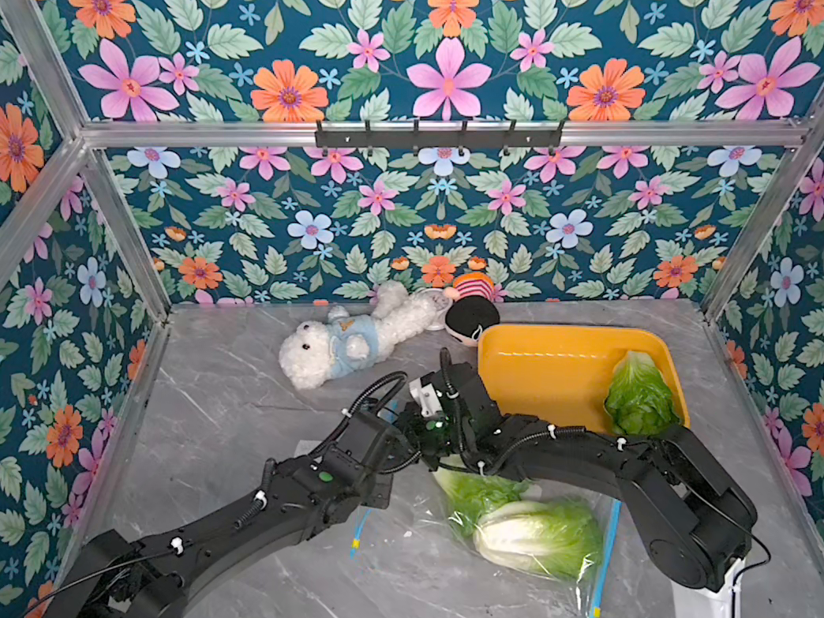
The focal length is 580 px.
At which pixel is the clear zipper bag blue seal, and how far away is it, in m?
(557, 535), 0.823 m
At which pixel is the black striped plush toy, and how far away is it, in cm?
(472, 307), 113.4 cm
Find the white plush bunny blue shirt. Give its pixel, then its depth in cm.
(311, 353), 104.5 cm
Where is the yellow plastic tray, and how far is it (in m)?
(556, 371), 1.108 m
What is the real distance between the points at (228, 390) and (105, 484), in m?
0.265
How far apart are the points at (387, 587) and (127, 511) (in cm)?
44.9
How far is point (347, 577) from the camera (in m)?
0.878
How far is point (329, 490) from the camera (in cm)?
61.2
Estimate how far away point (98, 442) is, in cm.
105.0
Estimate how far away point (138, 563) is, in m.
0.462
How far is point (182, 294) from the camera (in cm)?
124.7
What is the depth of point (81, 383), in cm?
100.8
